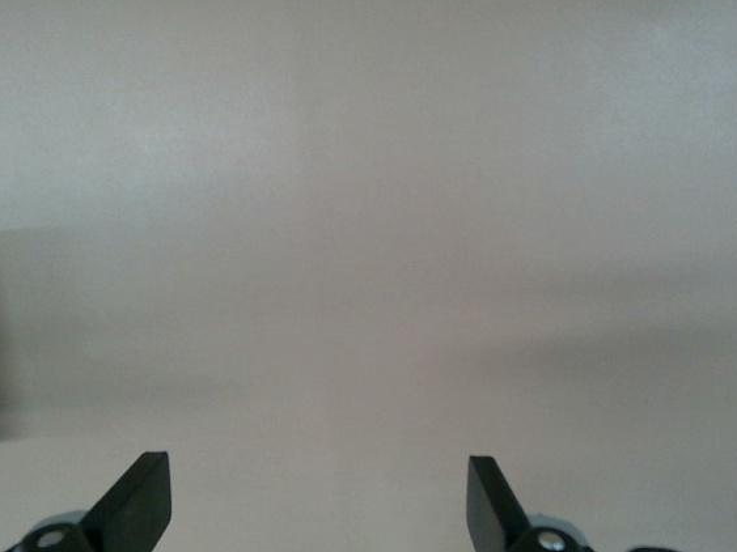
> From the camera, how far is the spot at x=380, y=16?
Approx. 503 millimeters
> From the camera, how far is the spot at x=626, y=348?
Approx. 551 millimeters
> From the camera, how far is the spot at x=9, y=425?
Approx. 599 millimeters
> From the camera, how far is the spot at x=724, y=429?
Approx. 562 millimeters
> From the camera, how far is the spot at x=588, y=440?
Approx. 571 millimeters
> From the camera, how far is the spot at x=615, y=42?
Approx. 498 millimeters
